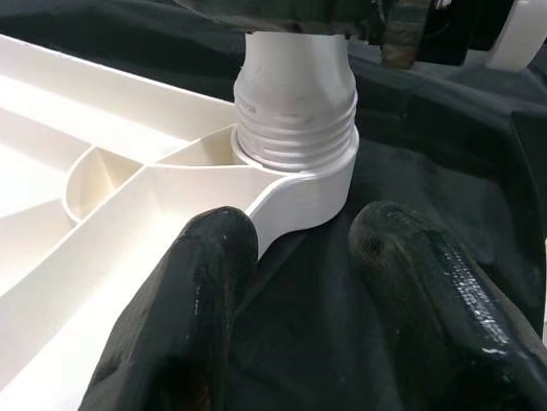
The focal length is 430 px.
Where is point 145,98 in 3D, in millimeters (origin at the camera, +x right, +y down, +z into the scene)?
(-65, -54, 214)

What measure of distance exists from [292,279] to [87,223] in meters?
0.086

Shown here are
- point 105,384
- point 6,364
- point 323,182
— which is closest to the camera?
point 105,384

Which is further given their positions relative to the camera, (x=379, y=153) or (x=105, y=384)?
(x=379, y=153)

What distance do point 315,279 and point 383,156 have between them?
0.281 ft

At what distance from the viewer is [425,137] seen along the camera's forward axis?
0.231m

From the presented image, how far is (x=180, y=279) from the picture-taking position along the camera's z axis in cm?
6.6

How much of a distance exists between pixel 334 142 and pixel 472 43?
0.202ft

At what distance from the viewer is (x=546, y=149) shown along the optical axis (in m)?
0.228

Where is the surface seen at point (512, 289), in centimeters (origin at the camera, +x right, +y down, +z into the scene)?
(10.6, 3.7, 18.7)

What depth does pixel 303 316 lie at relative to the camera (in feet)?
0.567

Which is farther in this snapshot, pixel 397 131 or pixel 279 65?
pixel 397 131

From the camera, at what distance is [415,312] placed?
0.222 feet

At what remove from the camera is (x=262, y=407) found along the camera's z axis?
0.482ft

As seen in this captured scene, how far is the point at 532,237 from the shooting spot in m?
0.206

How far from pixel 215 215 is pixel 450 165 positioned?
0.166 meters

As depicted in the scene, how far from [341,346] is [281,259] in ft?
0.147

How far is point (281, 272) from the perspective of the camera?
0.606ft

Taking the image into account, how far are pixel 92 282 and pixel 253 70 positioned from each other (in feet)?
0.328

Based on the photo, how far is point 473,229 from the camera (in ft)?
0.661

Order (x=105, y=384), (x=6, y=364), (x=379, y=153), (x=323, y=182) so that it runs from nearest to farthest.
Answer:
(x=105, y=384), (x=6, y=364), (x=323, y=182), (x=379, y=153)

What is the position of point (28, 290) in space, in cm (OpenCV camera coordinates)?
(-7.7, 2.7, 13.2)
